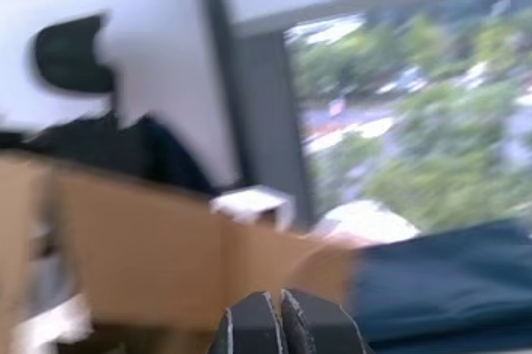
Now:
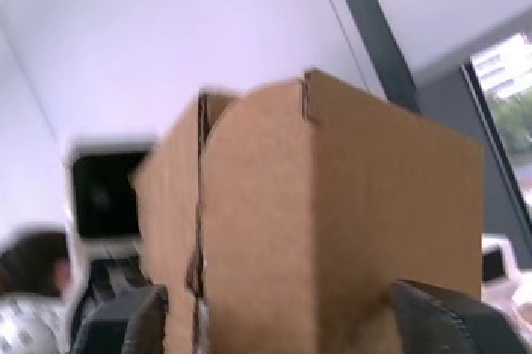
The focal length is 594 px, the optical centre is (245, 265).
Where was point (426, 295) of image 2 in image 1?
on the gripper
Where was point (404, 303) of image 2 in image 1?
on the gripper
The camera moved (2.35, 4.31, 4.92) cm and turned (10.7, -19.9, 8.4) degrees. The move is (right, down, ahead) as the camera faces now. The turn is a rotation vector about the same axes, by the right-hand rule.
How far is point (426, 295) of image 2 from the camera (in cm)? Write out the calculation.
Match in image 1: it moves with the camera, so can't triangulate
Estimated depth ~ 8.5 cm
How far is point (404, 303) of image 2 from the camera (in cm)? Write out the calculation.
Match in image 1: it moves with the camera, so can't triangulate
Estimated depth ~ 9.2 cm
